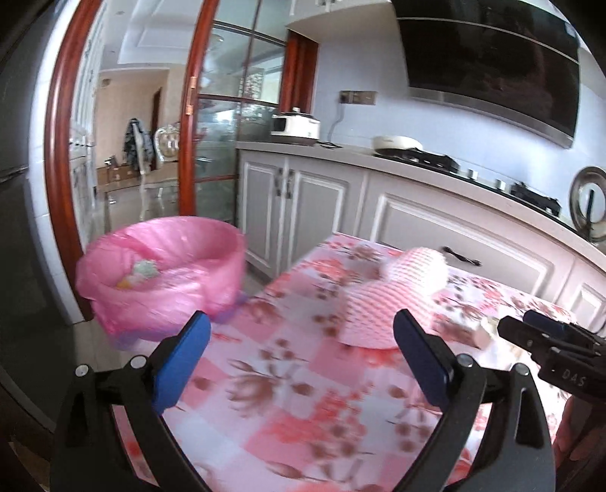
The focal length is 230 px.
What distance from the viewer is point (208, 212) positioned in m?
1.36

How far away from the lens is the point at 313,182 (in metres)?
0.88

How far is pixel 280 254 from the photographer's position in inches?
45.18

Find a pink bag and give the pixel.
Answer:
(163, 269)

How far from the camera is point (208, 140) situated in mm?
1161

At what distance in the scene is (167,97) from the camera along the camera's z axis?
3.35m

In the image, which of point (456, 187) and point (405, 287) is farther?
point (456, 187)

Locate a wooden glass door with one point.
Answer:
[197,133]

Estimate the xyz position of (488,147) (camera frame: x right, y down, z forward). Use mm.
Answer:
(901, -493, 780)

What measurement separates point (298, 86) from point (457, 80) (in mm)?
1077

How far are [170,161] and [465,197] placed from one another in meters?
3.50

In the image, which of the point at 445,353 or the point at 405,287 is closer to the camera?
the point at 445,353

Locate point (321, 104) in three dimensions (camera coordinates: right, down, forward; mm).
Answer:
(126, -981, 1365)

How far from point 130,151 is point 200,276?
2.51m

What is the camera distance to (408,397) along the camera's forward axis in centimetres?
18.9

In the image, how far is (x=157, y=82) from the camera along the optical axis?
11.303ft

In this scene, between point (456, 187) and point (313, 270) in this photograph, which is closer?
point (313, 270)

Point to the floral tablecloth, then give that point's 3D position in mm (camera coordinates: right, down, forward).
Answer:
(295,397), at (-6, 143, 191)

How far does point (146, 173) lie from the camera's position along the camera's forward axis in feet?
6.54

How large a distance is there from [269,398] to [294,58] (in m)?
1.80
